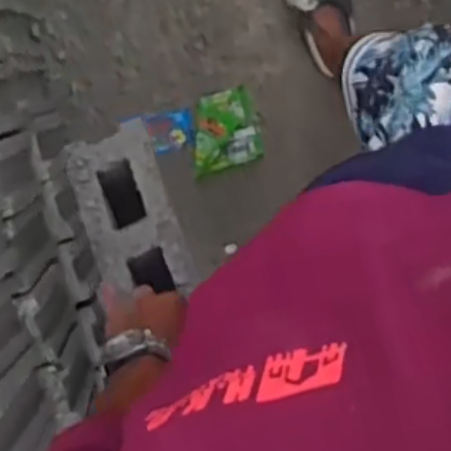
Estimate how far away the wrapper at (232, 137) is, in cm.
142.4
